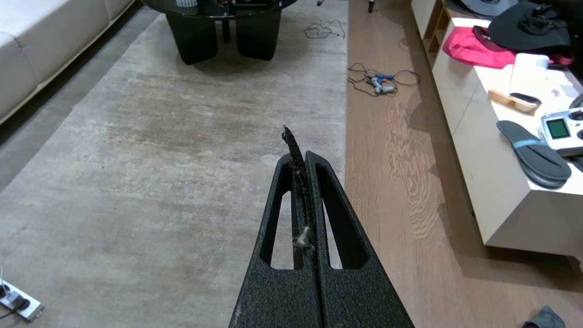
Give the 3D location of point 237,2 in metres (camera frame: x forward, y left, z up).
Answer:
(1.803, 0.278, 0.820)

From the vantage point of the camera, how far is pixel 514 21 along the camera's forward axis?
1.644m

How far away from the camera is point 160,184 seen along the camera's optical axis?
4.799 ft

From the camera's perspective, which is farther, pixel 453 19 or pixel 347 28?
pixel 347 28

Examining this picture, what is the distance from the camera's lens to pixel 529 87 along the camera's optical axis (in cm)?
126.8

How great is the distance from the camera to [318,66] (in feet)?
7.262

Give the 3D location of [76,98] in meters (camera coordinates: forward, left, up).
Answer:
(1.855, 1.181, 0.358)

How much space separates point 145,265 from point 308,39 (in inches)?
73.34

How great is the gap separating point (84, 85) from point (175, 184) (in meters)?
0.998

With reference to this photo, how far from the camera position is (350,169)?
159.5 cm

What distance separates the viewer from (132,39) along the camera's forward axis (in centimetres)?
234.2

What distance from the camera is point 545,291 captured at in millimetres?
1221

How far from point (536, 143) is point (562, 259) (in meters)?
0.553

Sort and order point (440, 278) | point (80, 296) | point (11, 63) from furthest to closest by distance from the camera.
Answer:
point (11, 63) → point (440, 278) → point (80, 296)

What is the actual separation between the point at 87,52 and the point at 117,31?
312 mm

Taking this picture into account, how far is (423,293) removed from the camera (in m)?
1.190

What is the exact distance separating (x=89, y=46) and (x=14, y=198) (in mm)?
1276

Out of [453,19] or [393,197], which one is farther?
[453,19]

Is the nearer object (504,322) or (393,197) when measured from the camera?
(504,322)

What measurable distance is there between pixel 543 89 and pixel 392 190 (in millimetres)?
630

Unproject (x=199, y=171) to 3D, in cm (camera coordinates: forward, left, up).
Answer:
(153.1, 41.3, -3.5)

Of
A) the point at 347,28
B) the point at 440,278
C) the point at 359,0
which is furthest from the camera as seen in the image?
the point at 359,0

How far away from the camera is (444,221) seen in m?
1.414
